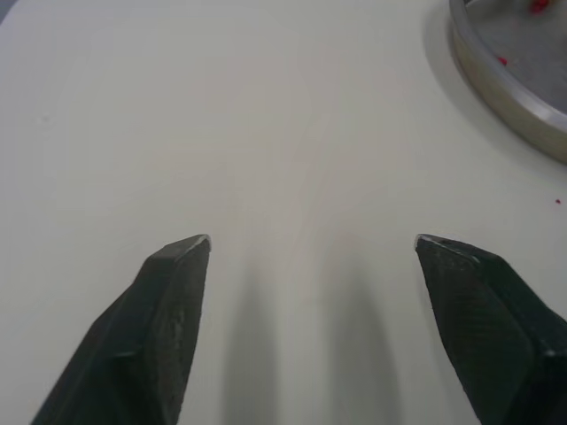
1. Seen from the camera, which is farther off, point (287, 328) or point (248, 169)? Reply in plain English.
Of point (287, 328) and point (248, 169), the camera is farther from point (248, 169).
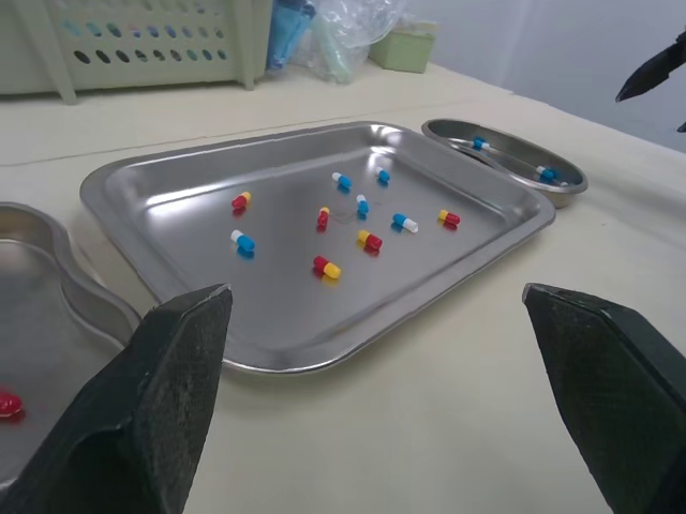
2. Seen from the camera, which is farther off, point (368, 228) or point (56, 282)? Reply in plain English.
Of point (368, 228) and point (56, 282), the camera is farther from point (368, 228).
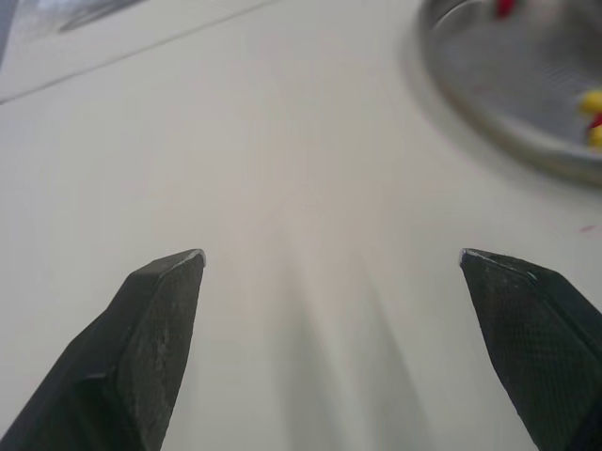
3. Seen from the camera, which is farther off, point (320, 390) or point (151, 411)? Reply in plain English.
Of point (320, 390) and point (151, 411), the camera is farther from point (320, 390).
